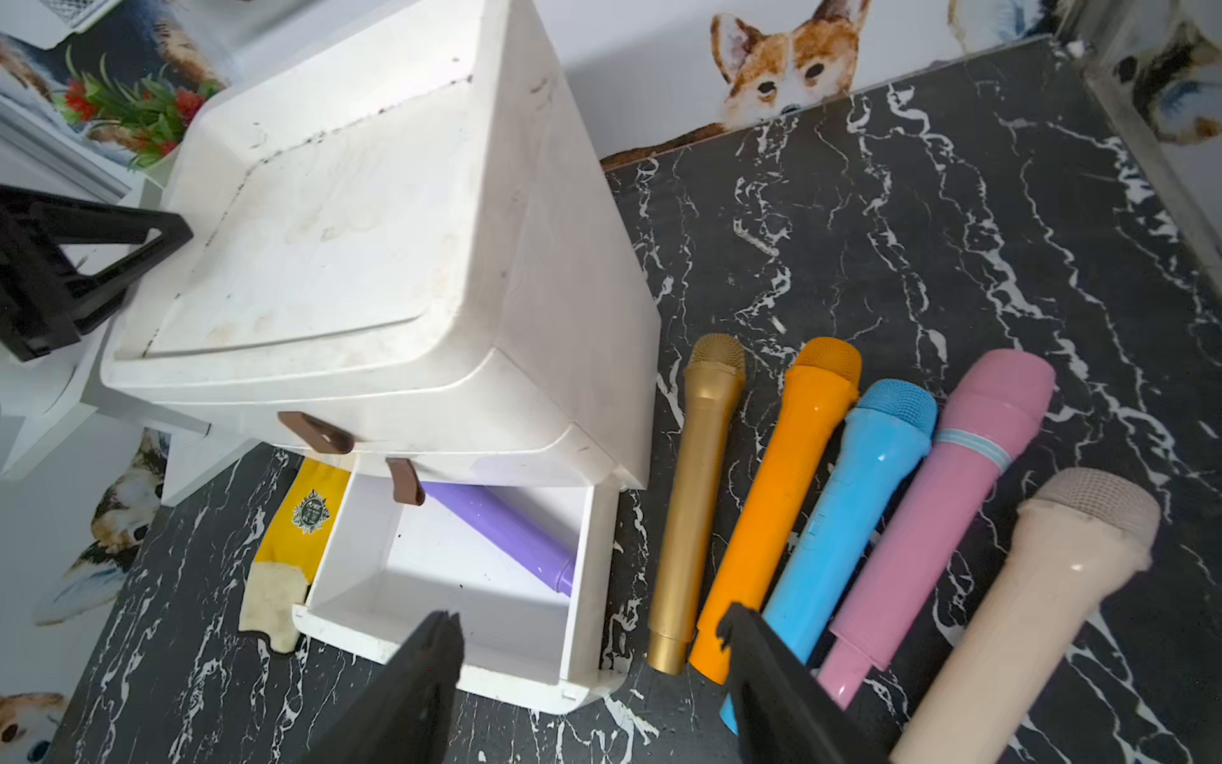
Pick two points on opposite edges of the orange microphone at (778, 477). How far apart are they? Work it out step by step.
Physical size ~ 23.2 cm
Edge pixels: (692, 665), (842, 341)
Size in pixels = sqrt((842 - 692)**2 + (665 - 341)**2) = 357 px
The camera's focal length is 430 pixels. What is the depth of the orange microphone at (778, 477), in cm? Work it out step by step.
Depth = focal length * physical size / size in pixels = 430 * 23.2 / 357 = 27.9 cm
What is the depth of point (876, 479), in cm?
27.0
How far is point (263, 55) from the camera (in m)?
0.48
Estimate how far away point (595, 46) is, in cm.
44.4
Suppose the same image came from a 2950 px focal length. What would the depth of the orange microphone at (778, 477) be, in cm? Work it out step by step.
Depth = focal length * physical size / size in pixels = 2950 * 23.2 / 357 = 191.7 cm
